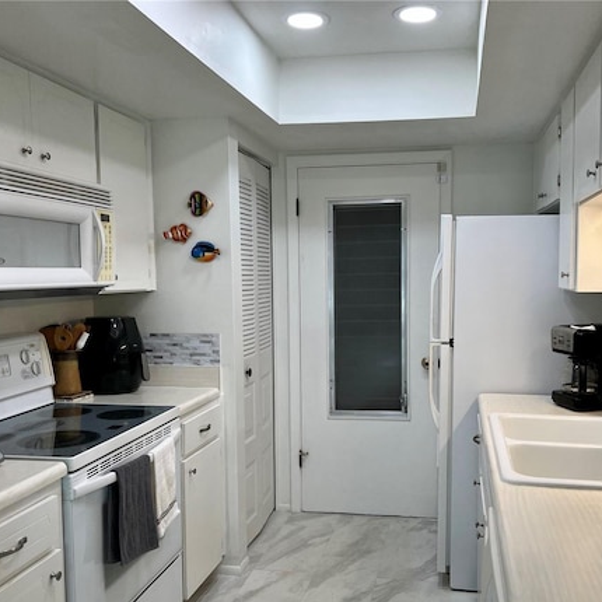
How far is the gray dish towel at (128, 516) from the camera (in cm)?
213.1
